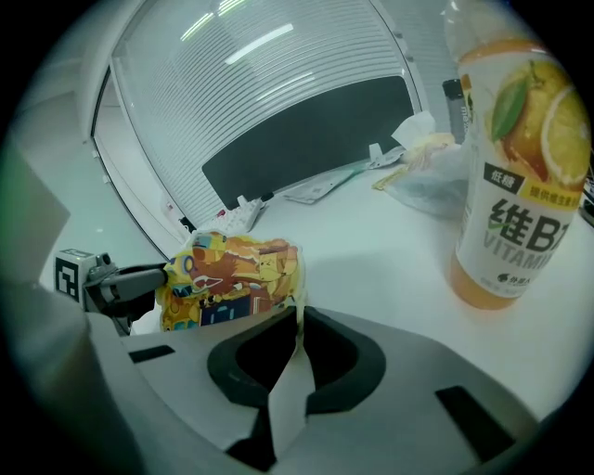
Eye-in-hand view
Ranking the surface at [372, 123] and the surface at [393, 325] by distance from the camera, which comes out farther?
=> surface at [372, 123]
Quick check: how far is the surface at [372, 123] from the surface at [257, 213], in m? Just the number.
=> 0.449
How far away does the surface at [325, 190] sit from the point where this was shot, in m? Just the number.
=> 0.315
